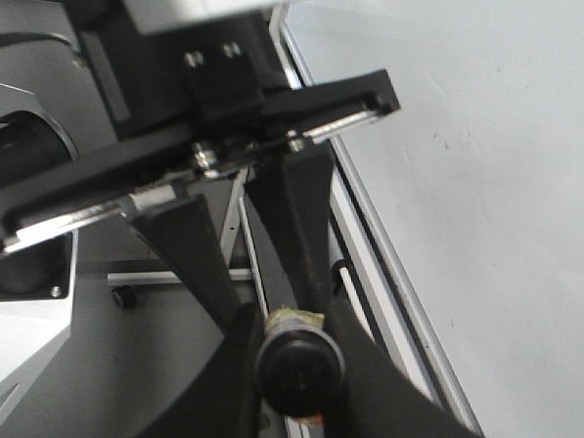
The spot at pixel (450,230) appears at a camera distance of 15.2 in.
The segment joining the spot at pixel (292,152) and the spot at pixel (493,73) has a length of 9.4 in.
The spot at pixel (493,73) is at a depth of 13.4 in.
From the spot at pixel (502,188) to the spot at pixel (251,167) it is 8.3 in.
